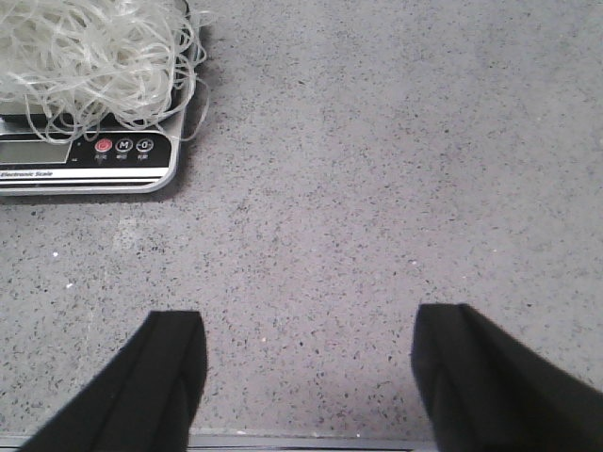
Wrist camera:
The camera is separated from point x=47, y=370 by 11 in.
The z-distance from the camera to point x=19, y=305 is 11 in.
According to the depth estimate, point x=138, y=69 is 13 in from the camera.
